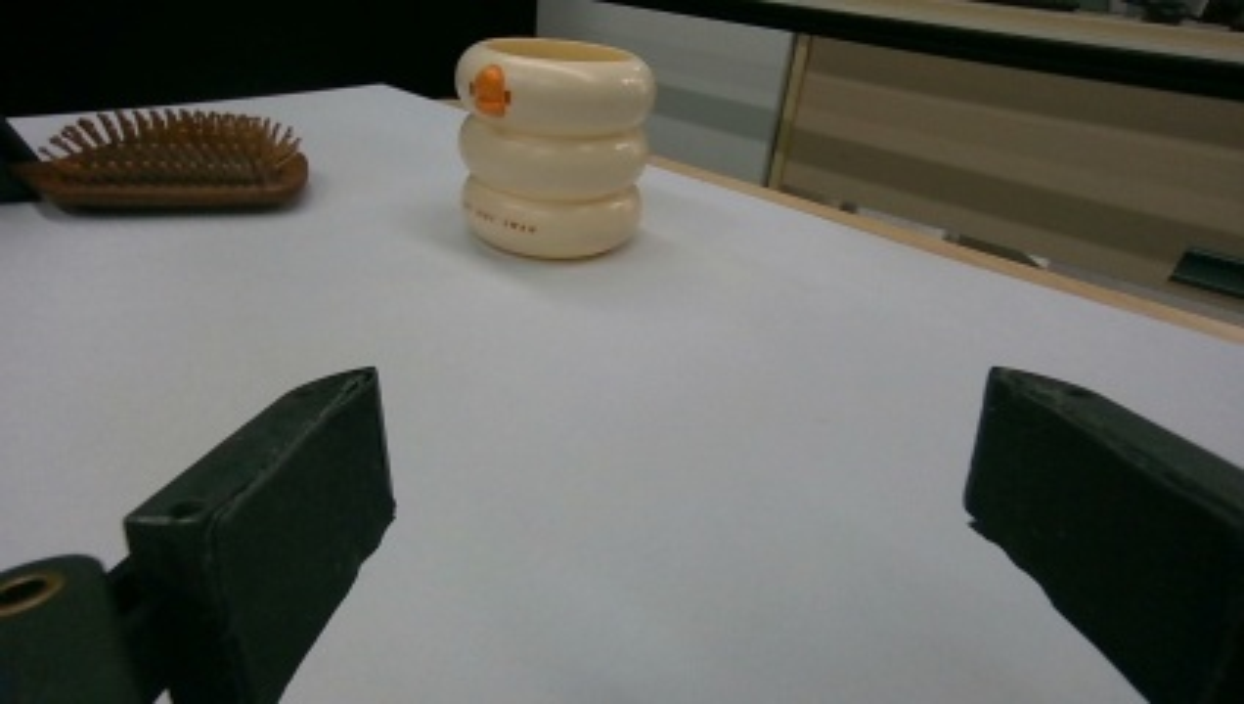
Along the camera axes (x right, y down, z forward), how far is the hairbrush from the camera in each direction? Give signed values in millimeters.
(-258, -106, 355)

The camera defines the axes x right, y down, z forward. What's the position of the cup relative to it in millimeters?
(-33, -101, 311)

